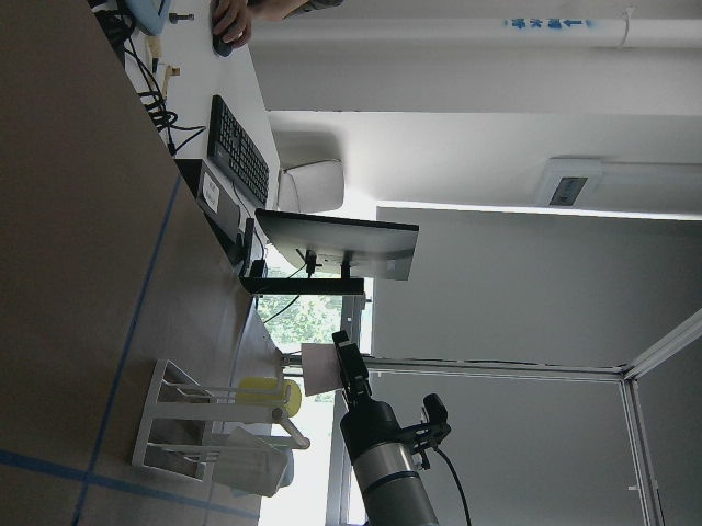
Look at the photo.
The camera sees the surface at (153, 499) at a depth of 0.66 m.
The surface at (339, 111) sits 2.27 m from the camera.
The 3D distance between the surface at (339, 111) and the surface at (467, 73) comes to 0.60 m.
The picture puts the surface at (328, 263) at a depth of 1.26 m.
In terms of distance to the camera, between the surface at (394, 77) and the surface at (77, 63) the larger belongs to the surface at (394, 77).
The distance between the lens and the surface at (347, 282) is 1.20 m.
